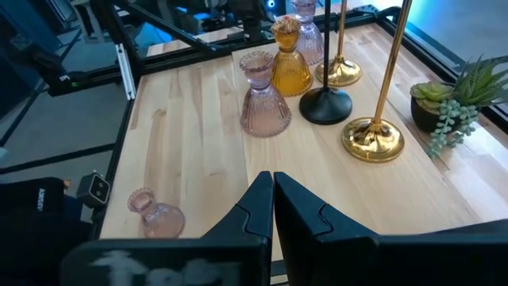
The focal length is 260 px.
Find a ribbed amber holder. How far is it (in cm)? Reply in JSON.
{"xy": [291, 76], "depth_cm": 36.8}
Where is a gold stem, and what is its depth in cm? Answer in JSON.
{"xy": [402, 13], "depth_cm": 19.6}
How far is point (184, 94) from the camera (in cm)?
67.5
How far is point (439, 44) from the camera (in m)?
2.04
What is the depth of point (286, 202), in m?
0.08
